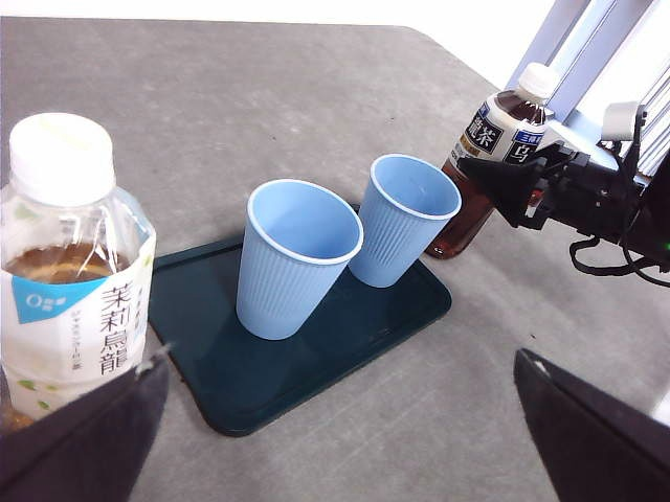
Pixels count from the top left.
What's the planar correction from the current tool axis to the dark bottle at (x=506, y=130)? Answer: right 14.1 cm, then up 2.5 cm
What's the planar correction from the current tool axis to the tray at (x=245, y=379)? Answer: left 7.3 cm, then down 13.9 cm
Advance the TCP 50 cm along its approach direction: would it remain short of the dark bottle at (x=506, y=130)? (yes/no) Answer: no
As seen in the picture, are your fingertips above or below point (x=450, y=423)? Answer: above
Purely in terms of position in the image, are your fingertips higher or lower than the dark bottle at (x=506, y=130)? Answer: lower
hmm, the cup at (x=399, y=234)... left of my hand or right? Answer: right
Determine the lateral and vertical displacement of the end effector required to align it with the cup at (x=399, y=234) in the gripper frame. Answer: right 4.6 cm, then down 5.6 cm
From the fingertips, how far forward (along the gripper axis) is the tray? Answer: ~19.0 cm
